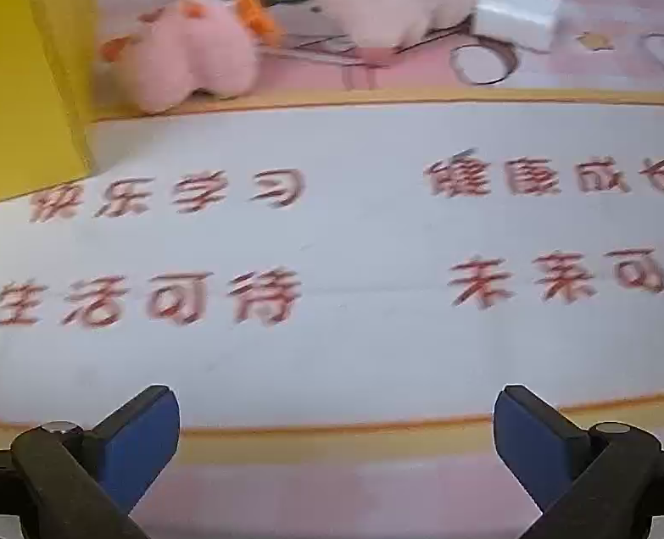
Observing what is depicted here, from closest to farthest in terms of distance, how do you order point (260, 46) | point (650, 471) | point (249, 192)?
point (650, 471), point (249, 192), point (260, 46)

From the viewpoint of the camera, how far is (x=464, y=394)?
0.22 meters

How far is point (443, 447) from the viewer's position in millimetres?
209

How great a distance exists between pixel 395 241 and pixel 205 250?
0.08 meters

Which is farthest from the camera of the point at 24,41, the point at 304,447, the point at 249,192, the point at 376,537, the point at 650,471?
the point at 249,192

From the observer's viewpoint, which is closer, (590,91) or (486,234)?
(486,234)

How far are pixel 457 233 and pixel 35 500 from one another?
22.4 centimetres

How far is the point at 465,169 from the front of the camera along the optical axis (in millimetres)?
300

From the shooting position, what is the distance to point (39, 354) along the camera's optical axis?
0.24 meters

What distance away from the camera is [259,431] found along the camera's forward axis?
215 millimetres

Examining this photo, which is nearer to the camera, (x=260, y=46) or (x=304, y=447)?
(x=304, y=447)

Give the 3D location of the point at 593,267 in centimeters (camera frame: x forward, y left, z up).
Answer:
(25.8, -11.3, 0.0)

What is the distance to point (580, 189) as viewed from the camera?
289 mm

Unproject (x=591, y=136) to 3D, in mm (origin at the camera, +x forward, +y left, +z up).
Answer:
(315, -139, 70)

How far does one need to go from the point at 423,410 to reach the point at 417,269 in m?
0.07

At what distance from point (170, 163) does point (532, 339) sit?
0.19 m

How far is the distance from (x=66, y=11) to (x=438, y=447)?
27.2 centimetres

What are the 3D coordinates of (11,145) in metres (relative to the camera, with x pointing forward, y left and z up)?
(0.272, 0.154, 0.058)

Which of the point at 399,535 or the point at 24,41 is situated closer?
the point at 399,535

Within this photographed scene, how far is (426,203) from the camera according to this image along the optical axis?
0.936ft

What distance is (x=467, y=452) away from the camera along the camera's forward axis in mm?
207

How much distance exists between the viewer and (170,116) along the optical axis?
1.102 feet

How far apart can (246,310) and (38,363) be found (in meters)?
0.09
